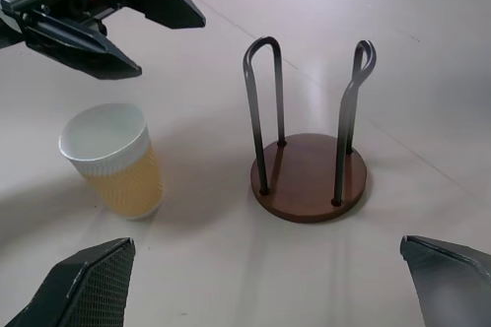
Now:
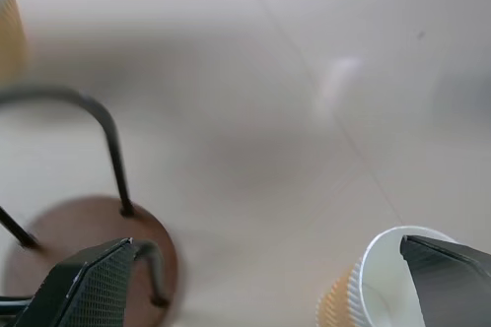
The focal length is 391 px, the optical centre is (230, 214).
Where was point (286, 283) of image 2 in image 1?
hidden
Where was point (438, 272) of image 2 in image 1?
on the gripper
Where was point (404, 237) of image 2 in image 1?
on the gripper
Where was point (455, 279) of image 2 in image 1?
on the gripper
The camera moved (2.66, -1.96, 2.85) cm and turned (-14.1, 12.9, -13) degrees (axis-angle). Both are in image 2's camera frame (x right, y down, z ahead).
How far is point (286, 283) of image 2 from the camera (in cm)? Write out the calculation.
Same point in image 1: hidden, so can't triangulate
Depth ≈ 27.4 cm
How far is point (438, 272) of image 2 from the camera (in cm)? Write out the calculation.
Same point in image 1: it moves with the camera, so can't triangulate
Depth ≈ 8.6 cm
